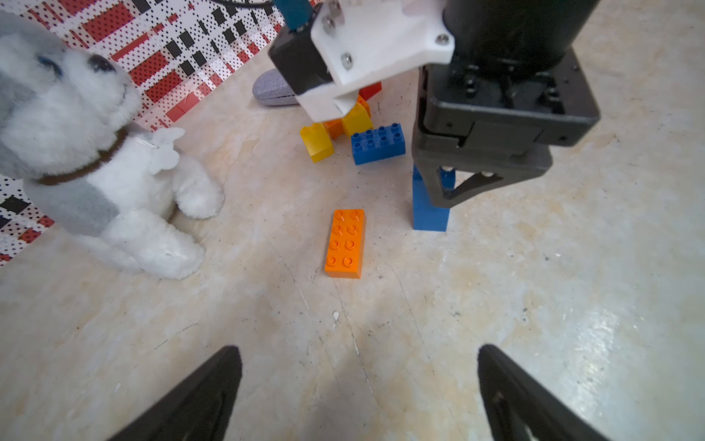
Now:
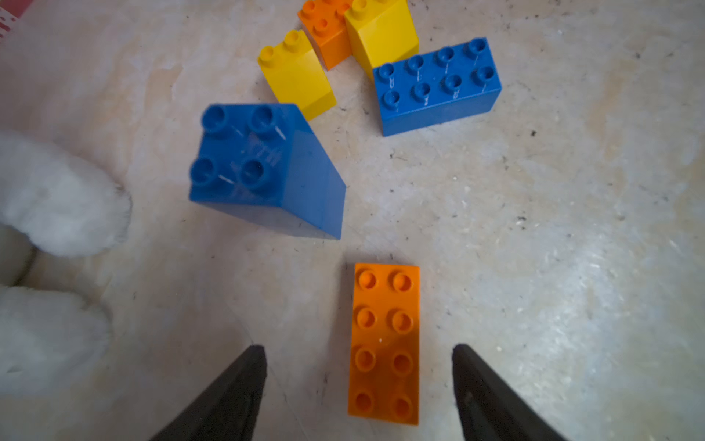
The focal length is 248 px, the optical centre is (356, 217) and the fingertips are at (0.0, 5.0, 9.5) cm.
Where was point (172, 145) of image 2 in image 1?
[250, 172]
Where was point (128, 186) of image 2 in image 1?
[225, 190]
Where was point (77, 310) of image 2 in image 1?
[192, 242]
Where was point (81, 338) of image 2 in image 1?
[194, 253]
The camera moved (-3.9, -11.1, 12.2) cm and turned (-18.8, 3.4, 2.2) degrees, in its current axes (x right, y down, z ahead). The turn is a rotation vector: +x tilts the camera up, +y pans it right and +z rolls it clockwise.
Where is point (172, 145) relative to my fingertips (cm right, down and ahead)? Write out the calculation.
Match in image 1: (250, 172)
Lens distortion: small
Corrected for the turn = (250, 172) rotated by (18.8, -3.4, -2.2) degrees = (214, 81)
Parallax in y = 81 - 145 = -64 px
Pixels from centre = 81 - 217 = -136 px
Depth = (focal length * move down - pixels from centre * move ahead) / parallax = (248 * (-11.1) - (-136) * 12.2) / (-64) = (-2752.8 - (-1659.2)) / (-64) = -1093.6 / (-64) = 17.1 cm
Right of the camera ~ -12.7 cm
Down from the camera ~ -4.6 cm
From the fingertips = (right, down, depth) - fingertips = (-12.7, -4.6, 17.1) - (0.0, 5.0, 9.5) = (-12.7, -9.6, 7.6) cm
If I closed now, would that point be between the fingertips? no
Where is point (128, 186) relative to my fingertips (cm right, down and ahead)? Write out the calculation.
Match in image 1: (225, 190)
Lens distortion: small
Corrected for the turn = (225, 190) rotated by (18.8, -3.4, -2.2) degrees = (189, 105)
Parallax in y = 105 - 186 = -81 px
Pixels from centre = 105 - 217 = -112 px
Depth = (focal length * move down - pixels from centre * move ahead) / parallax = (248 * (-11.1) - (-112) * 12.2) / (-81) = (-2752.8 - (-1366.4)) / (-81) = -1386.4 / (-81) = 17.1 cm
Right of the camera = (x - centre x) * depth / focal length = (128 - 356) * 17.1 / 248 = -15.7 cm
Down from the camera = (y - centre y) * depth / focal length = (186 - 217) * 17.1 / 248 = -2.1 cm
From the fingertips = (right, down, depth) - fingertips = (-15.7, -2.1, 17.1) - (0.0, 5.0, 9.5) = (-15.7, -7.1, 7.6) cm
If I closed now, would that point be between the fingertips? no
